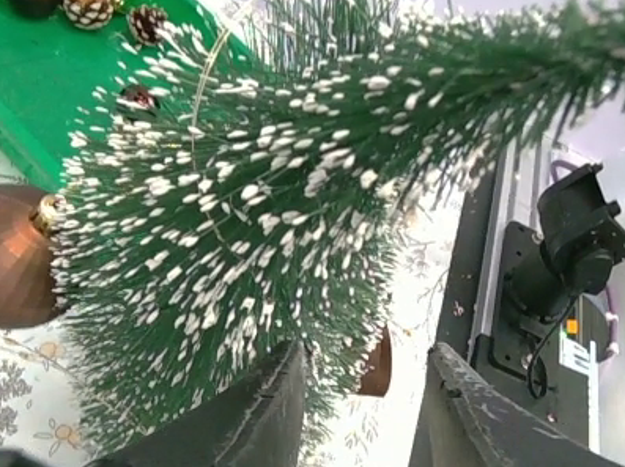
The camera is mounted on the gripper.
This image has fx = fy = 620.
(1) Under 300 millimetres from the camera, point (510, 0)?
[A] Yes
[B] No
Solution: B
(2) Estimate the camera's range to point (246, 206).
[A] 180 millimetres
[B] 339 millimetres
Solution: A
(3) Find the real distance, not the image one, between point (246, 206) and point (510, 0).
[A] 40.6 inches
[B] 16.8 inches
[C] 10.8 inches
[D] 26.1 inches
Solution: D
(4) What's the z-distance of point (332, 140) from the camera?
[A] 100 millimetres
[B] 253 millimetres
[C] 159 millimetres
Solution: C
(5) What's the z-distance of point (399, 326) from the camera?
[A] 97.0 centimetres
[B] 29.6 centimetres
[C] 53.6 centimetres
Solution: C
